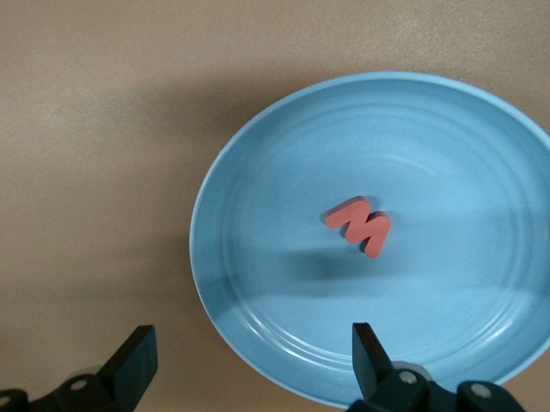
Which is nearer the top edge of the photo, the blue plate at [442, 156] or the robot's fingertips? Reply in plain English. The blue plate at [442, 156] is closer to the top edge than the robot's fingertips.
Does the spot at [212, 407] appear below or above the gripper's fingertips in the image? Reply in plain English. In the image, the spot at [212, 407] is below the gripper's fingertips.
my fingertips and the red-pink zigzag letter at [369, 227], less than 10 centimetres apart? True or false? True
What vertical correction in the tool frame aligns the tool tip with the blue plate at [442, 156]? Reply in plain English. About 8.4 centimetres up.
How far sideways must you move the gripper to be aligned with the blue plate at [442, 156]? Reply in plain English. Roughly 9.4 centimetres to the right.
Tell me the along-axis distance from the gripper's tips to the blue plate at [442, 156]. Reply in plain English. 1.2 centimetres ahead.
